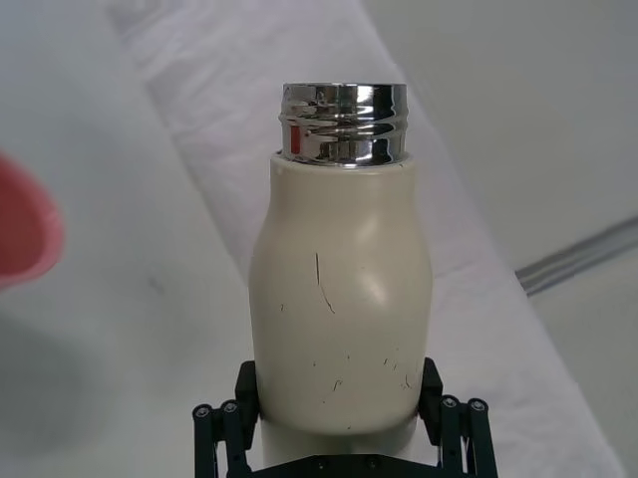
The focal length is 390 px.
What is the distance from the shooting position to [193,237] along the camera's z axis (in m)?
0.46

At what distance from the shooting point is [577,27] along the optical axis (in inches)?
26.93

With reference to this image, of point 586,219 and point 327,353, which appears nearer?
point 327,353

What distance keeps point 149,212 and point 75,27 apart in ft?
0.83

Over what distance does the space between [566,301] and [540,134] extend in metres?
0.31

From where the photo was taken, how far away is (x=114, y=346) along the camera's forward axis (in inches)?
11.12

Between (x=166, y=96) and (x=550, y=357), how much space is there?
65.9 centimetres

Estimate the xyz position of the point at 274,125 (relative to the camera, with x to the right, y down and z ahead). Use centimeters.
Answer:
(-6.9, -17.2, 56.5)

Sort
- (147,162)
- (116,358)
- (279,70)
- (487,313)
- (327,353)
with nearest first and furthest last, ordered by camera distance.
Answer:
1. (327,353)
2. (116,358)
3. (147,162)
4. (487,313)
5. (279,70)

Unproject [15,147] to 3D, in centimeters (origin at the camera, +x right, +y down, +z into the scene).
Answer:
(-23.0, -7.3, 29.1)

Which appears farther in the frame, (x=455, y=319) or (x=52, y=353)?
(x=455, y=319)

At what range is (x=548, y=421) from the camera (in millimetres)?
501

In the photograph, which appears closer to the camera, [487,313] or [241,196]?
[487,313]

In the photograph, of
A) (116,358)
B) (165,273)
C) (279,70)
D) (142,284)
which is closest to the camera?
(116,358)

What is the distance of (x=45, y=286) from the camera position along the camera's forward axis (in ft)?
0.84

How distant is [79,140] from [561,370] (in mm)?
607

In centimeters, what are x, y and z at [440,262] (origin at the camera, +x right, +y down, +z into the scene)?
(15.5, 2.3, 51.8)

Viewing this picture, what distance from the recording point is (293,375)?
138 mm

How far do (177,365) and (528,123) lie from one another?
706mm

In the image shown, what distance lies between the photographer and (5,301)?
23.0cm

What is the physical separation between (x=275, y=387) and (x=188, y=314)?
0.26 metres

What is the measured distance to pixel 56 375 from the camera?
9.22 inches

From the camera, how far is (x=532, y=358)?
0.50 metres
